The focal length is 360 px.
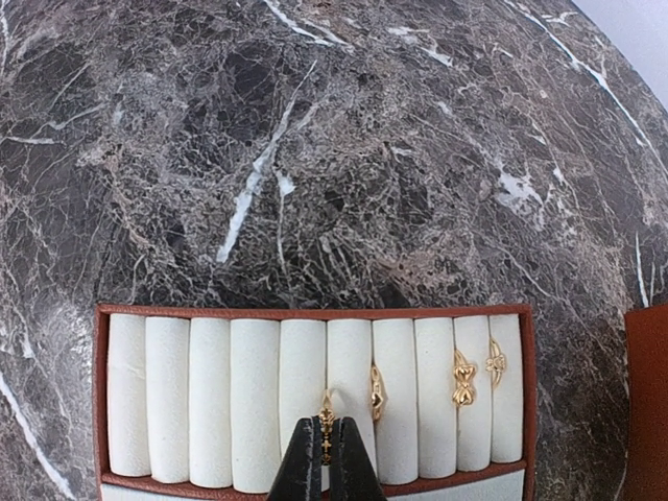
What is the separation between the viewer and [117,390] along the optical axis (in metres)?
0.099

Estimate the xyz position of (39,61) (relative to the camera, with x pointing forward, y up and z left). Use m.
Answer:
(0.165, 0.130, 0.194)

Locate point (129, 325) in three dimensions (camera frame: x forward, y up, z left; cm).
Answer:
(10.6, -2.5, 6.5)

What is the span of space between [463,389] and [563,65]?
0.239 metres

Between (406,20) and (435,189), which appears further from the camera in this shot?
(406,20)

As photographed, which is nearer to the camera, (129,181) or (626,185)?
(129,181)

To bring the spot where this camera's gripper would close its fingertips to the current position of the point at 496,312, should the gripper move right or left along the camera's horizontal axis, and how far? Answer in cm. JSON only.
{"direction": "right", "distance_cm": 6.1}

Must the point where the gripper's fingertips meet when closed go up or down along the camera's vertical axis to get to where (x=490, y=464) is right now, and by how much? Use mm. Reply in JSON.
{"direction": "down", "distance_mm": 24}

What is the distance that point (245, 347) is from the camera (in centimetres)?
10.6

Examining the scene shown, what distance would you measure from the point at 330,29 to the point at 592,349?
0.728ft

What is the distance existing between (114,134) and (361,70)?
0.431 ft

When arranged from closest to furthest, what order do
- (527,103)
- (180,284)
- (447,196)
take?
(180,284) → (447,196) → (527,103)

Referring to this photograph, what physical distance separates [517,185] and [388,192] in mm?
69

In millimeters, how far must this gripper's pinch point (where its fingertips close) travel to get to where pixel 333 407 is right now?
11

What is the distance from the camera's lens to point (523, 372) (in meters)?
0.112

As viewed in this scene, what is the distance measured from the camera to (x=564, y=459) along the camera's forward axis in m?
0.121

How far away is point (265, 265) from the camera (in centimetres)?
13.8

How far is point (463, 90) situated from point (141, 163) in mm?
171

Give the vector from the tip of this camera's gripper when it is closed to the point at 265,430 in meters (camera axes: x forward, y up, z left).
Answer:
(0.006, -0.003, 0.018)

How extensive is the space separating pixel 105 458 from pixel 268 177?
0.416 ft

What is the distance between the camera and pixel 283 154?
0.501 ft

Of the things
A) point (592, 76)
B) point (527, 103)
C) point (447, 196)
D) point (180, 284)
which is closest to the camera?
point (180, 284)

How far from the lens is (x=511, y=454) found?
101mm

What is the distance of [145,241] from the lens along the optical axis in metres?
0.137

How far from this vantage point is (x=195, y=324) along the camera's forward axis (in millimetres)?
108

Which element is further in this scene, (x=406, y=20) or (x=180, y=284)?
(x=406, y=20)

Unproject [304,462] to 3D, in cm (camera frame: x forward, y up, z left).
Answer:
(7.0, -4.7, 0.4)
